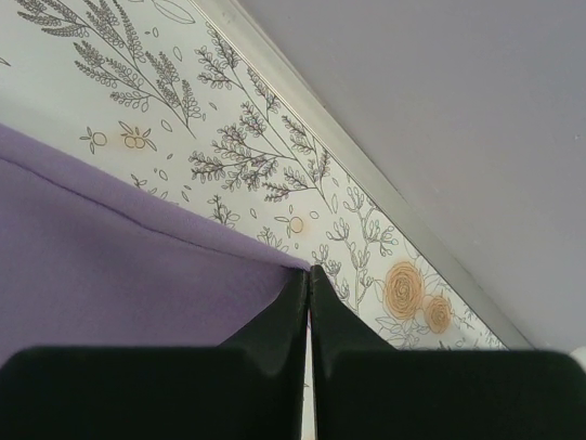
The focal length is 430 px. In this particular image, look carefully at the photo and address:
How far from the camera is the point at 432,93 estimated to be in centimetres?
22.4

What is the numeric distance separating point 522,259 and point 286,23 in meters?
0.229

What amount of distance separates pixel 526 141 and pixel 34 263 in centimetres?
23.9

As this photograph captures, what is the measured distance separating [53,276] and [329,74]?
179mm

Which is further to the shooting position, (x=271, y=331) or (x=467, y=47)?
(x=467, y=47)

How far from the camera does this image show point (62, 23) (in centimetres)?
18.2

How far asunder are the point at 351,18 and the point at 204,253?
13.7 centimetres

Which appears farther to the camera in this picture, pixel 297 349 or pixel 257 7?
pixel 257 7

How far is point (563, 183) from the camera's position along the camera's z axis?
0.226 m

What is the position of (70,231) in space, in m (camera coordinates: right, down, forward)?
(-0.094, 0.005, 0.183)

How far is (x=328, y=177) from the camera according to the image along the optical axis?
0.256 m

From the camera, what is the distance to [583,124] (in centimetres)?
19.2

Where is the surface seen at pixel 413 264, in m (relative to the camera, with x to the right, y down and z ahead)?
(0.084, 0.031, 0.292)

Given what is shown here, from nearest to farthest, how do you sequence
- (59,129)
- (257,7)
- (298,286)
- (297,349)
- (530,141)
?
(297,349), (298,286), (59,129), (530,141), (257,7)

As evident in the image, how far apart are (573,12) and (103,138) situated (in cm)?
19.8

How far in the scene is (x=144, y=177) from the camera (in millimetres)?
197

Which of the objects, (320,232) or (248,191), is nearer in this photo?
(248,191)

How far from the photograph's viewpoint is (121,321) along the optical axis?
0.634ft

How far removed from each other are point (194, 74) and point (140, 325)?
123mm

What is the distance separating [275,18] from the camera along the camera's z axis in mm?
239

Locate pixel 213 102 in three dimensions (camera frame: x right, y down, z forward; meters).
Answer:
(-0.040, -0.060, 0.218)

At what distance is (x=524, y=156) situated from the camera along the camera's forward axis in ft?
0.739

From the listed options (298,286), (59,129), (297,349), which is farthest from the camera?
(59,129)
